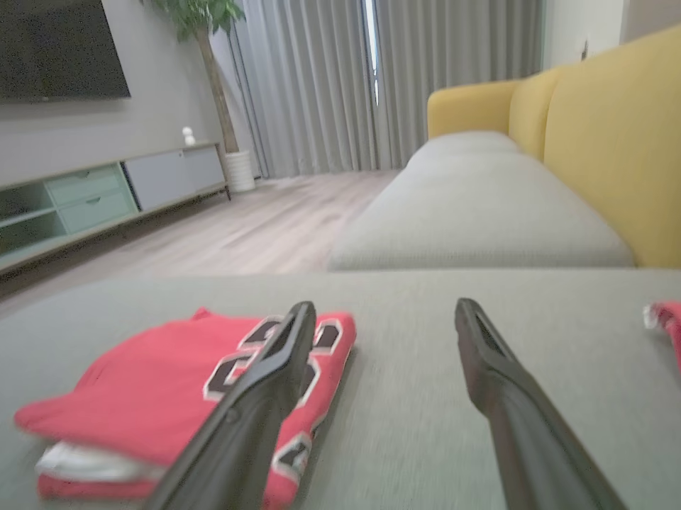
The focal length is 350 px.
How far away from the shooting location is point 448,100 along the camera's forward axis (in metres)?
2.523

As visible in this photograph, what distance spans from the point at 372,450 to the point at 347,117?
12.501 ft

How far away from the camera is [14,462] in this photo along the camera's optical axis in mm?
256

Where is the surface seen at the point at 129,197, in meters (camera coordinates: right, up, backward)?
(-1.286, 0.349, -2.315)

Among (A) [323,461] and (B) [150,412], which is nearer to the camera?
(A) [323,461]

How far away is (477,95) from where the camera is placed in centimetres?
242.2

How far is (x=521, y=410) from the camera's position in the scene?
0.065m

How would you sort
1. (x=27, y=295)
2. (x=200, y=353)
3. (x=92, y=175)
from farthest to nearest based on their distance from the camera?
(x=92, y=175) → (x=27, y=295) → (x=200, y=353)

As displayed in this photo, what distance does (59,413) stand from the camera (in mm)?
257

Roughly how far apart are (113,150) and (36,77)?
564mm

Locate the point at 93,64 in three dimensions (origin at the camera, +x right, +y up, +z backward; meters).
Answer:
(-1.548, 1.195, -2.410)

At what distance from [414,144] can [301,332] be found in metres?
3.722

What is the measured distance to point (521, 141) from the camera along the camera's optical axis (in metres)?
1.731

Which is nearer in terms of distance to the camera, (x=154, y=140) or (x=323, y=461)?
(x=323, y=461)

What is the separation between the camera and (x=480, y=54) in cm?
308.3

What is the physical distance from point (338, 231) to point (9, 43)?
1.974 meters

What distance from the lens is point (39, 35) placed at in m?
2.124

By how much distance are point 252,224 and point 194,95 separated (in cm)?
171.2

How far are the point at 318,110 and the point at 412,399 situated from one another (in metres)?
3.897

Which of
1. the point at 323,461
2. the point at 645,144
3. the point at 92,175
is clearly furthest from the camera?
the point at 92,175

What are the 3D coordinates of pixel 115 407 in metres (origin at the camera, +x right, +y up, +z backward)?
(-0.156, -0.107, -0.250)

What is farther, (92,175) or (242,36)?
(242,36)

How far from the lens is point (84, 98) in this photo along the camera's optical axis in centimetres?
234.9
